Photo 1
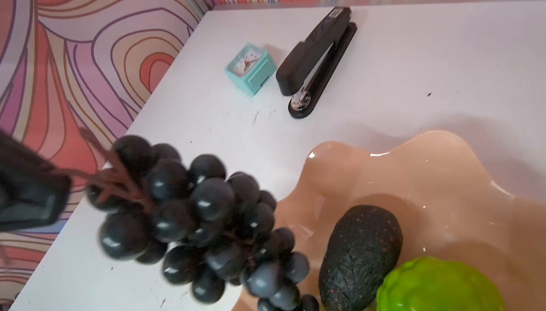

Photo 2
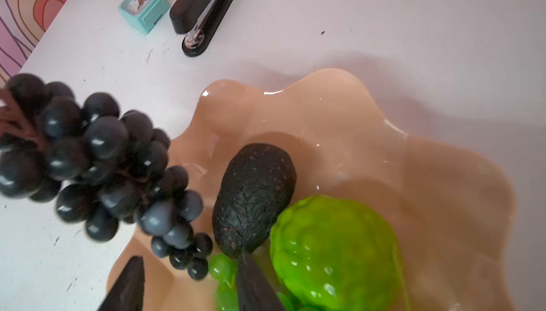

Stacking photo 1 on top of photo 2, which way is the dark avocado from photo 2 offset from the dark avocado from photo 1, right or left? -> left
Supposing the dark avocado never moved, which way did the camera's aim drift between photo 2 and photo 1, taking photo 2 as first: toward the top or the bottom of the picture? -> the top
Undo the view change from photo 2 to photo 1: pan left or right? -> right
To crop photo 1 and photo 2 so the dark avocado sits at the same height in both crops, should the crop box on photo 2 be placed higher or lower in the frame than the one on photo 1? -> higher
